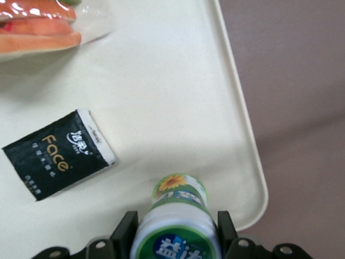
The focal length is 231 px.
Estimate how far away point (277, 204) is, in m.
0.234
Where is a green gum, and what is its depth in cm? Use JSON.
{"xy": [175, 237], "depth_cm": 12.8}
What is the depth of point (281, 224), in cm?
23.8
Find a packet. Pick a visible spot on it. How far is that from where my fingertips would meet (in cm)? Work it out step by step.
Where the fingertips would meet: at (179, 220), depth ~ 15.5 cm
Packet: at (58, 154), depth ~ 18.9 cm
Forward = object depth - fingertip depth = 18.9 - 15.5 = 3.4 cm
Right of the fingertips ~ -10.2 cm
Down from the fingertips ~ -4.2 cm
Straight-line distance = sqrt(forward**2 + right**2 + down**2) = sqrt(3.4**2 + (-10.2)**2 + (-4.2)**2) = 11.5 cm
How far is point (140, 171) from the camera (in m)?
0.222
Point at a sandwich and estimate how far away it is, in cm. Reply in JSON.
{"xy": [42, 26], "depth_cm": 16.2}
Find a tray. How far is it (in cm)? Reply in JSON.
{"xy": [179, 86], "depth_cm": 21.1}
